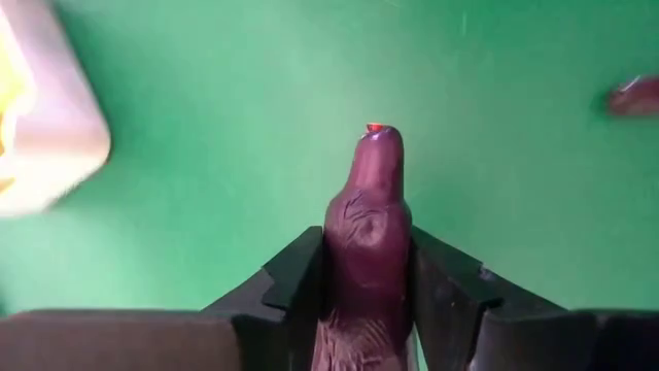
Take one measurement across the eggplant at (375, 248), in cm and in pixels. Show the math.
True size ~ 2.3 cm
Edge pixels: (327, 246), (409, 251)
Size in the image = sqrt((409 - 327)**2 + (251 - 246)**2) = 82 px
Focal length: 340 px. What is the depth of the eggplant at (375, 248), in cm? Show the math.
Distance = focal length * true size / size in the image = 340 * 2.3 / 82 = 9.5 cm
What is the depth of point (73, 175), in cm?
27.3
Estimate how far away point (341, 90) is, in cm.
23.8
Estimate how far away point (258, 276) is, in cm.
7.1
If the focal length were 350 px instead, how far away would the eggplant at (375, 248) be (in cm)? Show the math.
Distance = focal length * true size / size in the image = 350 * 2.3 / 82 = 9.8 cm
